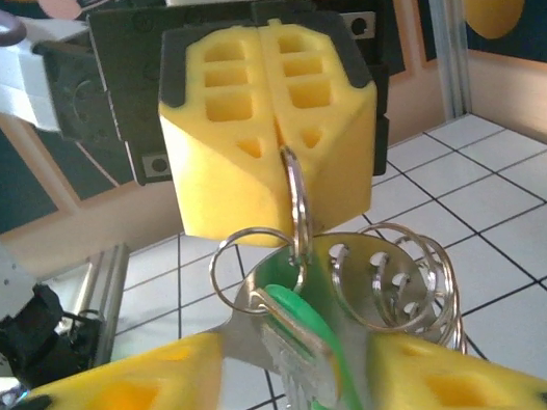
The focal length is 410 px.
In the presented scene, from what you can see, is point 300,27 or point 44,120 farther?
point 44,120

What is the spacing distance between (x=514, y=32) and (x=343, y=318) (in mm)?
702

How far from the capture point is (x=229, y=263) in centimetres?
63.7

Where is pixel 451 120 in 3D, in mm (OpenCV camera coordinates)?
(343, -162, 776)

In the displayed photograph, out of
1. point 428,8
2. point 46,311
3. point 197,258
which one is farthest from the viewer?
point 428,8

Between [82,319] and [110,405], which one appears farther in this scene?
[82,319]

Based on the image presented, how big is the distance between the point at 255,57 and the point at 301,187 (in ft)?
0.15

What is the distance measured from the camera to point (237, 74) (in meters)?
0.10

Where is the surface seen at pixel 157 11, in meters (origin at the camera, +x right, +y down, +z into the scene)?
(-0.037, -0.061, 0.129)

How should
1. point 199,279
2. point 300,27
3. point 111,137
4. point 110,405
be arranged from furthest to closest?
point 199,279, point 111,137, point 300,27, point 110,405

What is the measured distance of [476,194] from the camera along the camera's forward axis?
0.57 meters

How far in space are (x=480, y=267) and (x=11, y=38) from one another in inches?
18.90

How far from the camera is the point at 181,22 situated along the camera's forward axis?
5.19 inches

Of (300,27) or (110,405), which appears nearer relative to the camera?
(110,405)

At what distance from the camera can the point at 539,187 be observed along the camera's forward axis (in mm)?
539

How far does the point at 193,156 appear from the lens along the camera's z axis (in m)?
0.09

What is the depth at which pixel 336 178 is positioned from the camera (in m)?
0.09

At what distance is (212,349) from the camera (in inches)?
3.37

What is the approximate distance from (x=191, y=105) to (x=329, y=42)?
0.04 meters

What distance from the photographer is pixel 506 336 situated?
38.3cm

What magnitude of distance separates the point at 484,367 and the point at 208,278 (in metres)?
0.57

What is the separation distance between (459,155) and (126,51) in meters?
0.65

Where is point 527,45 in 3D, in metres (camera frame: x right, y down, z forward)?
(0.385, -0.243, 0.604)
